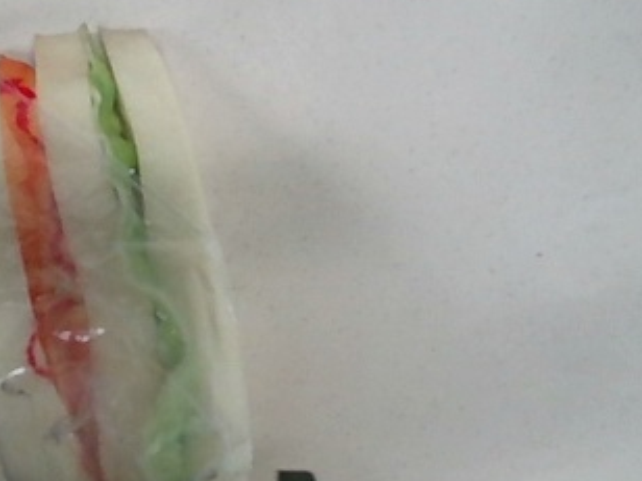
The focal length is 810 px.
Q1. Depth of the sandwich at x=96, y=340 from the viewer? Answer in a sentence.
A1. From where the picture was taken, the sandwich at x=96, y=340 is about 14.5 cm away.

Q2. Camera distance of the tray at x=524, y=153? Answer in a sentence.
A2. From the viewpoint of this photo, the tray at x=524, y=153 is 20.5 cm away.

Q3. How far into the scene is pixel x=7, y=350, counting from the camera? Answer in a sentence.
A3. In camera coordinates, pixel x=7, y=350 has a depth of 13.8 cm.

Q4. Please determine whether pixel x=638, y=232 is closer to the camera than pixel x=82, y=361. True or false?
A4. False

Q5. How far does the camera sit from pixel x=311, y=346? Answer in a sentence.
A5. The distance from the camera to pixel x=311, y=346 is 20.9 cm.

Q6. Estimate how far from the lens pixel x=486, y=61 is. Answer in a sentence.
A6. Measured from the camera, pixel x=486, y=61 is 19.9 cm away.

